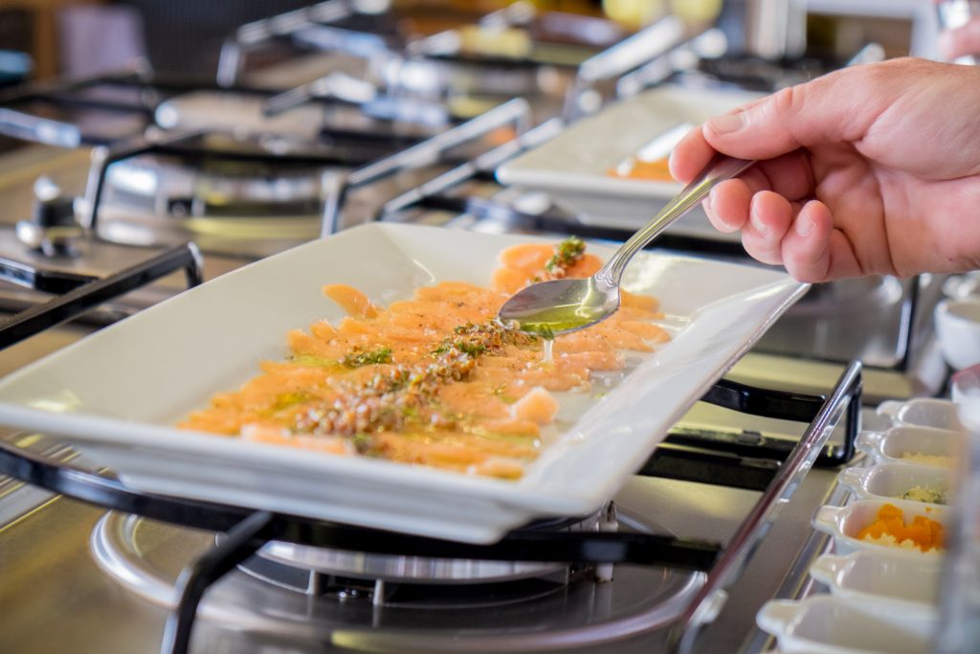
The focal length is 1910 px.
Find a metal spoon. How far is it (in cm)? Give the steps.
Pixel: (604, 285)
Edge pixels: (522, 330), (745, 160)
Span in the image = √((745 − 522)² + (330 − 160)²) = 280 px
Physical span ≈ 12.8 cm
Depth = focal length × physical span / span in the image = 1910 × 12.8 / 280 = 87.3 cm
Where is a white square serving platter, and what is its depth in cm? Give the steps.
Pixel: (614, 145)
Edge pixels: (504, 183), (760, 95)
Span in the image = √((760 − 504)² + (183 − 95)²) = 271 px
Physical span ≈ 17.1 cm
Depth = focal length × physical span / span in the image = 1910 × 17.1 / 271 = 120.5 cm
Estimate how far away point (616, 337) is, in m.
0.851
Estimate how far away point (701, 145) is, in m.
0.921
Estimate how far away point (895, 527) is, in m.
0.711
